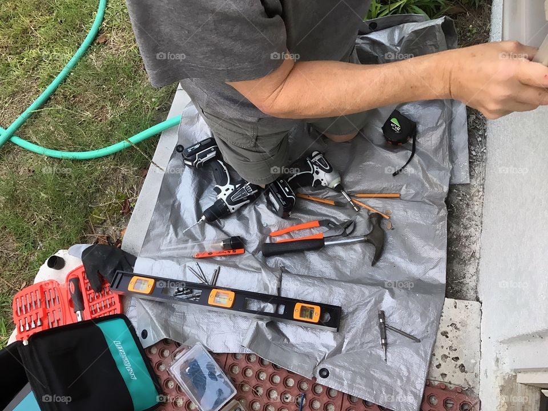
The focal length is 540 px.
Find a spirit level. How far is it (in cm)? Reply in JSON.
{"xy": [228, 300], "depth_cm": 133.0}
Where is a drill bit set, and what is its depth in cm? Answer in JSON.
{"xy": [60, 303], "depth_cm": 142.3}
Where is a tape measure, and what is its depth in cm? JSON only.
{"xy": [400, 133], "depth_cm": 145.7}
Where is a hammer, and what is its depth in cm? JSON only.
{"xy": [322, 242], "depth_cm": 139.4}
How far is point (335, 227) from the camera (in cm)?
142.6
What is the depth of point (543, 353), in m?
1.047
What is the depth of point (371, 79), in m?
0.953
